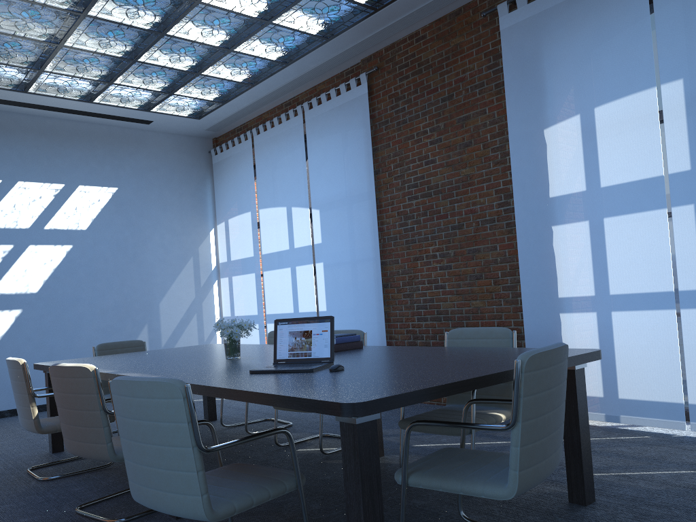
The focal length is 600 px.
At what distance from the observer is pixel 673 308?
4489 millimetres

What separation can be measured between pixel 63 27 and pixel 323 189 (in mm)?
3290

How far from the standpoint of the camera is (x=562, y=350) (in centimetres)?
254

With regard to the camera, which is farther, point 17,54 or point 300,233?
point 300,233

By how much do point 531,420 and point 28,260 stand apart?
760cm

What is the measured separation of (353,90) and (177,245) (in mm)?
3946

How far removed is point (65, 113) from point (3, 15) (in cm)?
278

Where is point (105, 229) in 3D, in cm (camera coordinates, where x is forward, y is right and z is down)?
(871, -350, -80)

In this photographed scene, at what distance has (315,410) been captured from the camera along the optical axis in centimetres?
224

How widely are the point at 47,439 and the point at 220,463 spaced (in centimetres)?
395

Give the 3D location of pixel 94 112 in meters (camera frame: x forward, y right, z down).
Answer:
(8.25, -3.47, -2.36)

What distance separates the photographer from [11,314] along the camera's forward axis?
309 inches

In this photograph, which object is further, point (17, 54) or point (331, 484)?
point (17, 54)

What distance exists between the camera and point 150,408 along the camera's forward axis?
7.75 ft

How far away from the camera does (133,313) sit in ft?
29.1

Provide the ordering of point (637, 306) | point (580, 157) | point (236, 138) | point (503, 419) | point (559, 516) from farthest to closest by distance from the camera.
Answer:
point (236, 138) → point (580, 157) → point (637, 306) → point (503, 419) → point (559, 516)

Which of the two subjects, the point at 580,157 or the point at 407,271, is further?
the point at 407,271

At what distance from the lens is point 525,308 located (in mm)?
5453

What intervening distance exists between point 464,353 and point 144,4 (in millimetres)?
4378

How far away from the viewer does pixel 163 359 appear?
485 centimetres

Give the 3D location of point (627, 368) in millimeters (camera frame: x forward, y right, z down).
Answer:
(4769, 2209, 657)

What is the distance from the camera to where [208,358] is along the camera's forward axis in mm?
4583

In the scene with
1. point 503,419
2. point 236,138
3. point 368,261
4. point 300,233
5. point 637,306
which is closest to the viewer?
point 503,419
